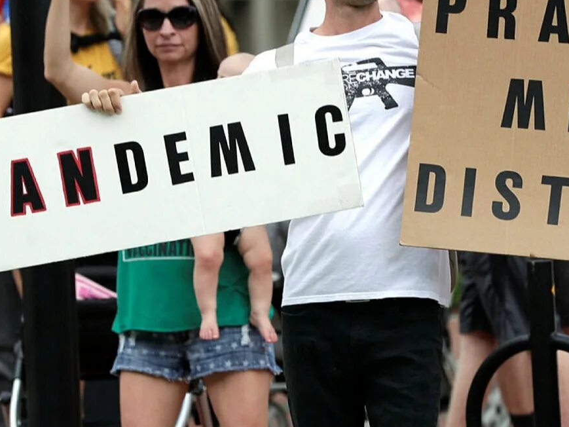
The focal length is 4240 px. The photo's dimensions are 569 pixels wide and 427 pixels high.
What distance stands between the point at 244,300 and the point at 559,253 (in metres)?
2.29

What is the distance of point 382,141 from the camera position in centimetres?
1069

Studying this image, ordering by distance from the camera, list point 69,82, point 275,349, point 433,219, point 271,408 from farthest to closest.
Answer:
point 271,408
point 275,349
point 69,82
point 433,219

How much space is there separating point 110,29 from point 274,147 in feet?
18.6

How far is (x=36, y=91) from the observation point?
495 inches

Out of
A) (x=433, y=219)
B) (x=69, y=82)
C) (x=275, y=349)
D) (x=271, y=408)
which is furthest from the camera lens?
(x=271, y=408)

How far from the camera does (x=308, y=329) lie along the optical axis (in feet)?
34.0

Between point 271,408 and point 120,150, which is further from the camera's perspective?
point 271,408

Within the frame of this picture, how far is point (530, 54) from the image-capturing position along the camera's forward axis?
10556 millimetres

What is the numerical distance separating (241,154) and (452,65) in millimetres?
656

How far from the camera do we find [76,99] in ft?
39.9

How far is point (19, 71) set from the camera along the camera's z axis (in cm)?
1265

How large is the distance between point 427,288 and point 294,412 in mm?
454

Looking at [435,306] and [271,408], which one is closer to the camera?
[435,306]

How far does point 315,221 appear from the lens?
10520 millimetres

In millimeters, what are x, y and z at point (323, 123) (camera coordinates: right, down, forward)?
(96, -221, 10418)

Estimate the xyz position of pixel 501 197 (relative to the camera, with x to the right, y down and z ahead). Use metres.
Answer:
(0.54, -0.04, 10.48)

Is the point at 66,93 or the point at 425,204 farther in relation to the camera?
the point at 66,93

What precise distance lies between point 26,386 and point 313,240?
264 centimetres

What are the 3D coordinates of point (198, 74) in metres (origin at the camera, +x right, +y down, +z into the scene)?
(-0.26, -0.43, 12.99)

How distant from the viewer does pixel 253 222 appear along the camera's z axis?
35.1 feet

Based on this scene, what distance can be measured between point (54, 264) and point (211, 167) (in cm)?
183

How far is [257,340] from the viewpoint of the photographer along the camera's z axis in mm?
12542
